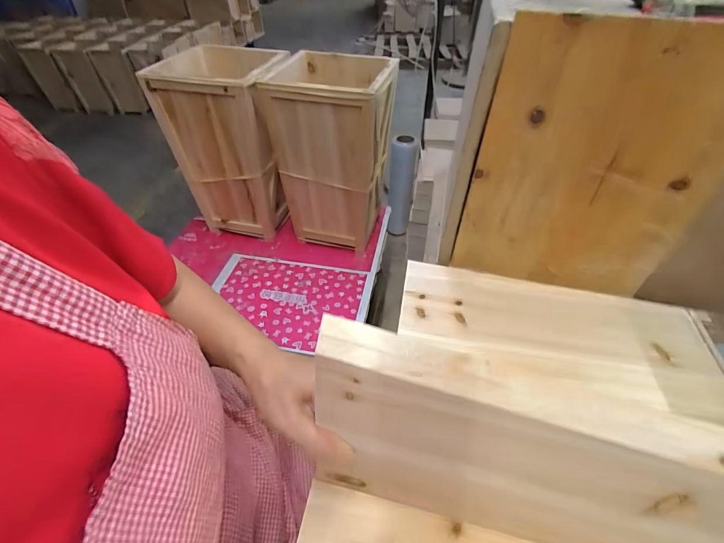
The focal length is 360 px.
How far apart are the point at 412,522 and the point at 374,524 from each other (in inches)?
1.41

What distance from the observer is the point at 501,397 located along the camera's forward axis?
0.218 metres

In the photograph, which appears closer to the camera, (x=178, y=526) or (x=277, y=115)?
(x=178, y=526)

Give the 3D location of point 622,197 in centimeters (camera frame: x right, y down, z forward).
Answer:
(33.4, -9.5, 46.8)

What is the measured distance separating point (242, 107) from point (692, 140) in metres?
0.757

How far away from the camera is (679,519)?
0.252 m

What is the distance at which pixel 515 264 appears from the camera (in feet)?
1.897

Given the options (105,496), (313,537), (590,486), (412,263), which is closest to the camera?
(105,496)

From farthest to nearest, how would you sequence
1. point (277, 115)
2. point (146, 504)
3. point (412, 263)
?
point (277, 115), point (412, 263), point (146, 504)

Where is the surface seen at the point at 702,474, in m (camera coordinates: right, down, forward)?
(0.197, 0.118, 0.212)

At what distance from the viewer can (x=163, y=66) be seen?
2.745ft

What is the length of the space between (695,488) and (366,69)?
3.023ft

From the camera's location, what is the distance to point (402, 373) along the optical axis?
0.730ft

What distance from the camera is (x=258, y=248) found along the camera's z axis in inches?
41.45

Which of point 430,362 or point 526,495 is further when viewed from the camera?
point 526,495

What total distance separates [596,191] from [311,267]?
70.0 centimetres

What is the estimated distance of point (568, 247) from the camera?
53.2cm

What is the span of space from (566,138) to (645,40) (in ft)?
0.369

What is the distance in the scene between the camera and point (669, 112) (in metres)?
0.402

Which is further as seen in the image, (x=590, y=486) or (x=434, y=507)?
(x=434, y=507)

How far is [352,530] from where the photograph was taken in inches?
13.67

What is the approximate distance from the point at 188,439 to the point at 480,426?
191 mm

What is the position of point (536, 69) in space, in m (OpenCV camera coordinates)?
(0.193, -0.223, 0.404)
